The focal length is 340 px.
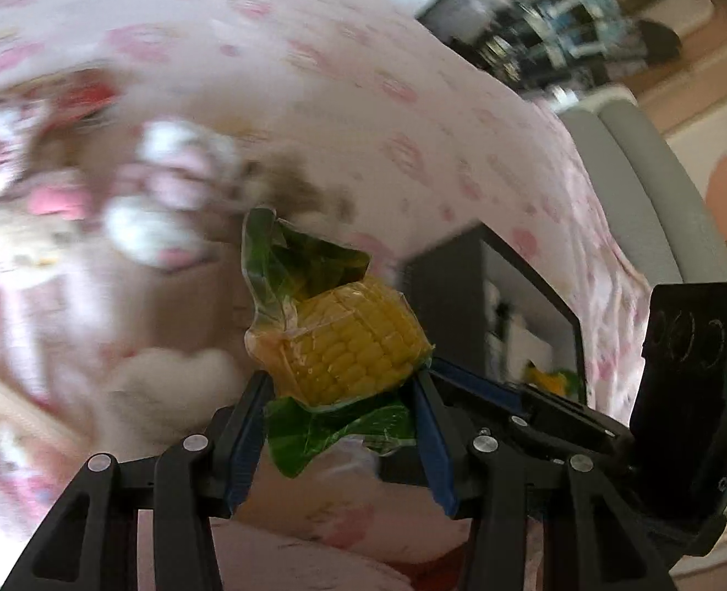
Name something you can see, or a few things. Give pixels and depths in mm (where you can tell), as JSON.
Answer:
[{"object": "vacuum-packed corn cob", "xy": [350, 347], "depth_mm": 110}, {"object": "dark-framed box", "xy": [493, 319]}, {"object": "pink patterned cloth", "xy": [339, 72], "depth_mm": 423}]

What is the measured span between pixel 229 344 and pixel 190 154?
0.136 meters

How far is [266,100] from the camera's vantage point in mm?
324

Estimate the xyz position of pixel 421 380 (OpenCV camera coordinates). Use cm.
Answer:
(2.0, 2.8, 11.0)

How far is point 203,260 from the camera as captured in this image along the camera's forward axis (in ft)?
0.678

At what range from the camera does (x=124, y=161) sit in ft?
0.669

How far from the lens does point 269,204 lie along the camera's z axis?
0.237 meters

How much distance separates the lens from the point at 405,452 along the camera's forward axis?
266mm

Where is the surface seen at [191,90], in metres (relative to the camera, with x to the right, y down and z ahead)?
(-0.170, -0.210, 0.264)

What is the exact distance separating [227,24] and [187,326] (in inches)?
16.16

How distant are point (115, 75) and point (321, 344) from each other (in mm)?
332

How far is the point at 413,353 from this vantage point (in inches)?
4.52

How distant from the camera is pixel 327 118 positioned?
37.3 centimetres

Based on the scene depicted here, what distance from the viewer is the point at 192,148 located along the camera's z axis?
20.1 cm

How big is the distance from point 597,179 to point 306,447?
4.044 feet

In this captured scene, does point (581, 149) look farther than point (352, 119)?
Yes

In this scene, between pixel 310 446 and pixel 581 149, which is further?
pixel 581 149

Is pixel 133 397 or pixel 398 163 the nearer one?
pixel 133 397
